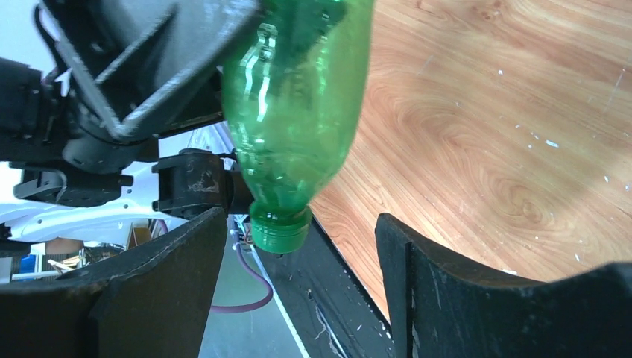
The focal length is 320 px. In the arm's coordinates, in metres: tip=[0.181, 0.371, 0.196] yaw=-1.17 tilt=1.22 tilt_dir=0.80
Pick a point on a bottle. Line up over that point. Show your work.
Bottle: at (296, 65)
Where the gripper would land: (462, 222)
Gap right in the picture ≈ 0.035 m (measured parallel to the ground, though from here the point appears left of the landing spot)
Gap up in the picture ≈ 0.049 m
Picture right, in the arm's axes = (cos(yaw), sin(yaw)) = (cos(-1.17), sin(-1.17)) = (0.390, -0.921)
Picture up, in the arm's axes = (-sin(yaw), cos(yaw)) = (0.921, 0.390)
Move = gap right × picture right + gap up × picture up = 0.035 × (0.390, -0.921) + 0.049 × (0.921, 0.390) = (0.059, -0.013) m
New position = tip + move = (0.181, 0.371) + (0.059, -0.013) = (0.240, 0.358) m
Length of the move = √(0.059² + (-0.013)²) = 0.060 m
Lined up already (within 0.02 m)? 0.060 ≥ 0.02, so no
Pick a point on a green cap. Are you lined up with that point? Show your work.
Green cap: at (279, 230)
Where the gripper would land: (462, 222)
Gap right in the picture ≈ -0.010 m
Gap up in the picture ≈ -0.006 m
Picture right, in the arm's axes = (cos(yaw), sin(yaw)) = (cos(-1.17), sin(-1.17)) = (0.390, -0.921)
Picture up, in the arm's axes = (-sin(yaw), cos(yaw)) = (0.921, 0.390)
Move = gap right × picture right + gap up × picture up = -0.010 × (0.390, -0.921) + (-0.006) × (0.921, 0.390) = (-0.009, 0.007) m
New position = tip + move = (0.181, 0.371) + (-0.009, 0.007) = (0.172, 0.378) m
Length of the move = √((-0.009)² + 0.007²) = 0.011 m
Lined up (within 0.02 m)? 0.011 < 0.02, so yes
